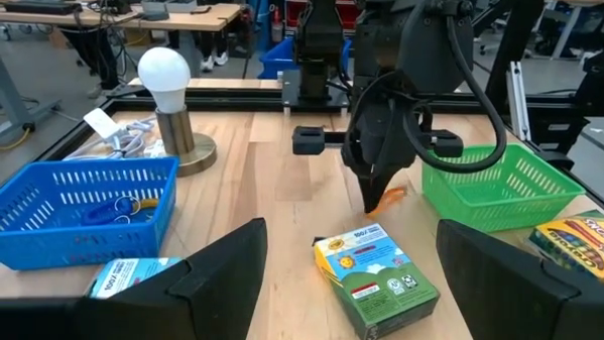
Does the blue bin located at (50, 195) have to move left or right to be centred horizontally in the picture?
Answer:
Right
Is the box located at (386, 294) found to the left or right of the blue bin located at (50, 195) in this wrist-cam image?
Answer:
Right
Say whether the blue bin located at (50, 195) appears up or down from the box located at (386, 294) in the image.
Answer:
Up
